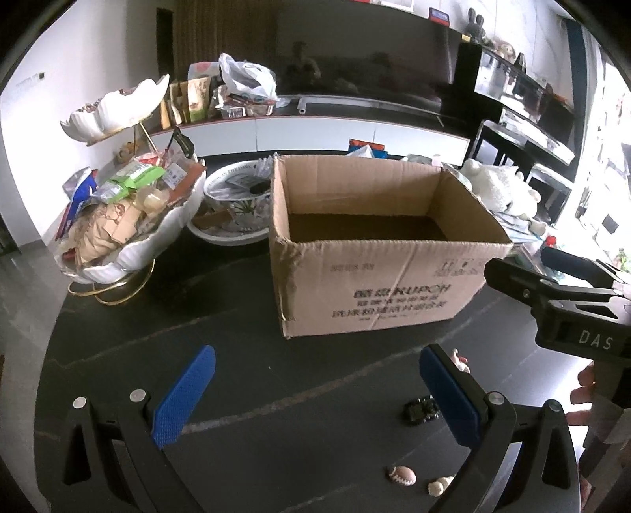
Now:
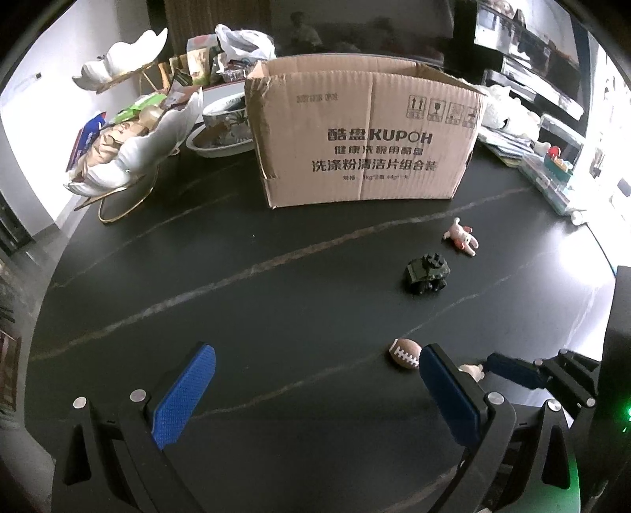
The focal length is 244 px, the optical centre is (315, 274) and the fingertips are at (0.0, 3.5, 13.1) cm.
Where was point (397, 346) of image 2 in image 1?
[395, 474]
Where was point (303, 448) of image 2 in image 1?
out of view
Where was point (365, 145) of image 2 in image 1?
[387, 298]
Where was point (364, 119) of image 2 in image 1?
[393, 281]
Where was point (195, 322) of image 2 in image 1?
[224, 450]
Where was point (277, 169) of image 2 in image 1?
[298, 315]
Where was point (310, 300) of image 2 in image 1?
[326, 436]
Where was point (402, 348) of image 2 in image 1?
[399, 475]
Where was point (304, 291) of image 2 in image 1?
[320, 428]
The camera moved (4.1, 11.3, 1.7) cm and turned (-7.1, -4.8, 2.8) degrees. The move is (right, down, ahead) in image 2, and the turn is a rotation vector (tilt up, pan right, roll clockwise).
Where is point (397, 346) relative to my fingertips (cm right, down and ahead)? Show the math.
Match in image 1: (395, 474)
Lens distortion: too large to triangulate
Estimated depth ≈ 16.3 cm
Right of the camera ≈ 5.8 cm
Down from the camera ≈ 5.2 cm
From the fingertips = (right, down, depth) - fingertips = (5.8, 5.2, 16.3) - (0.0, 3.5, 13.1) = (5.8, 1.7, 3.2) cm
Between the fingers? no
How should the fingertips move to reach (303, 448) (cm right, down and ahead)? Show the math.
Match in image 1: out of view, so can't triangulate
Estimated depth ≈ 14.0 cm
Right of the camera ≈ -0.9 cm
Down from the camera ≈ 12.2 cm
From the fingertips = (right, down, depth) - fingertips = (-0.9, 12.2, 14.0) - (0.0, 3.5, 13.1) = (-0.9, 8.7, 0.9) cm
Between the fingers? no
